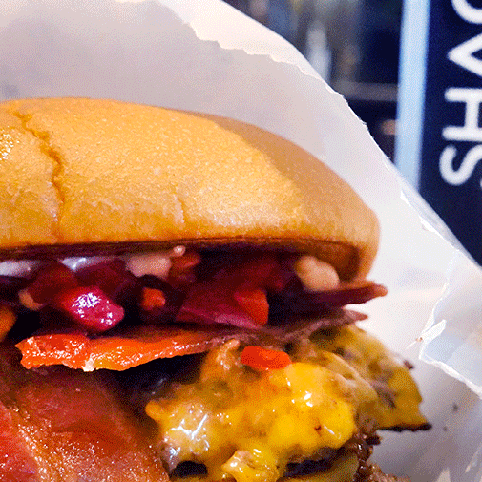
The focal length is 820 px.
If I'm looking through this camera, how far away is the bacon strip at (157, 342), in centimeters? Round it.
The bacon strip at (157, 342) lies at roughly 14cm from the camera.
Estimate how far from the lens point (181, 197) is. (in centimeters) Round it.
The distance from the camera to point (181, 197) is 13cm.
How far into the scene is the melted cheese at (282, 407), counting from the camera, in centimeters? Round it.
The melted cheese at (282, 407) lies at roughly 13cm from the camera.
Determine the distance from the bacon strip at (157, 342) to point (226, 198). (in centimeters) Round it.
distance from the bacon strip at (157, 342) to point (226, 198) is roughly 3cm
